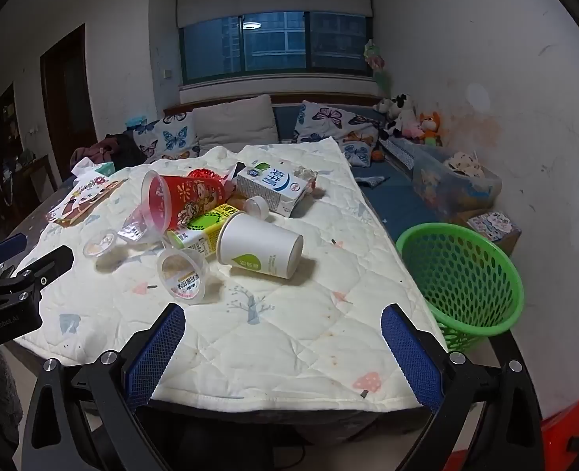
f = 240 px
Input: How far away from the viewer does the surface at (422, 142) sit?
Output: Around 1.286m.
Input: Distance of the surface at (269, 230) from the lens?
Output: Around 0.272m.
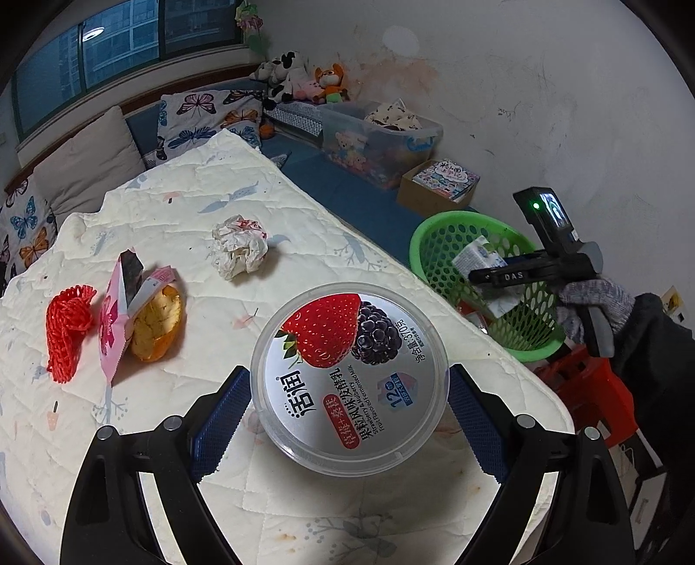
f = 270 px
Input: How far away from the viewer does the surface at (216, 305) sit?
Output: Around 0.222m.
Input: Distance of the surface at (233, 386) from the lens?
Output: Around 0.094m.
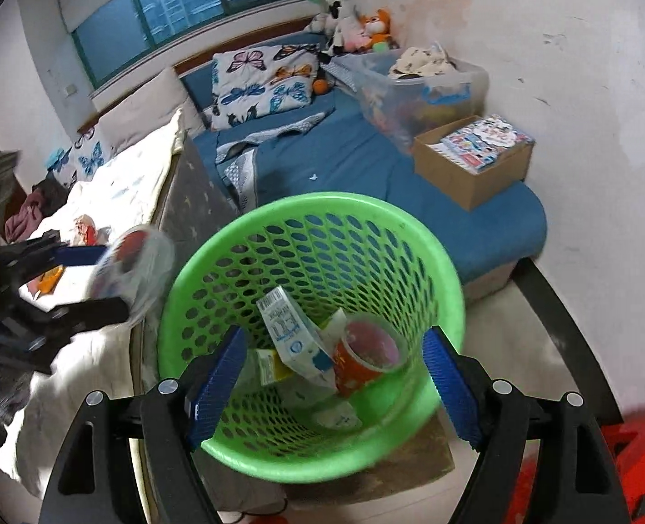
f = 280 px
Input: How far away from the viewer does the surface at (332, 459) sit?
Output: Around 0.144m.
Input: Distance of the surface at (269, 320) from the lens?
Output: Around 0.329m.
